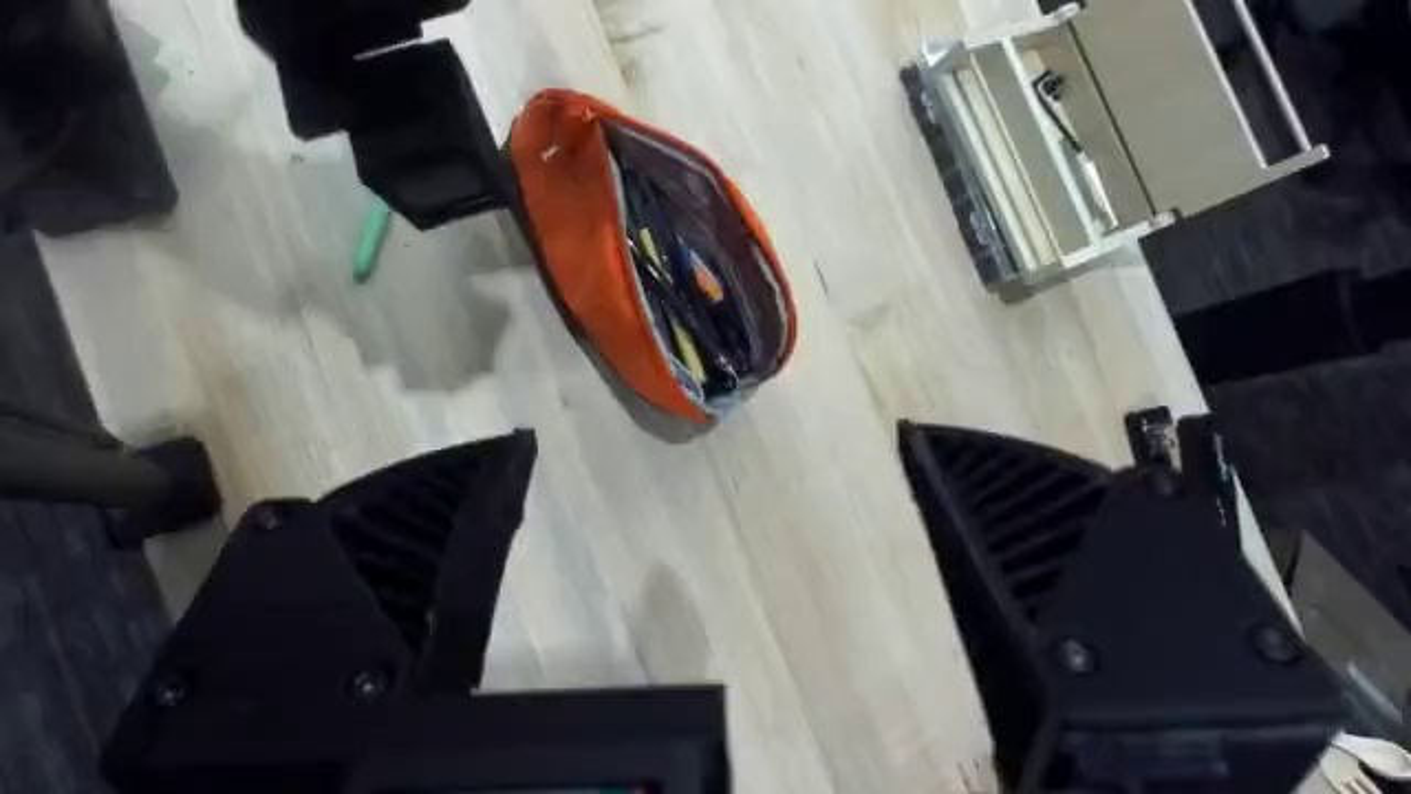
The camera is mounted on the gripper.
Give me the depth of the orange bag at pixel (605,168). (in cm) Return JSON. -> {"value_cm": 47.3}
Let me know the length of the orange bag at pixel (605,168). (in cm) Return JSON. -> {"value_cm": 21.9}
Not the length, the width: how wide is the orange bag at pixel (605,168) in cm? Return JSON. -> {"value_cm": 13.0}
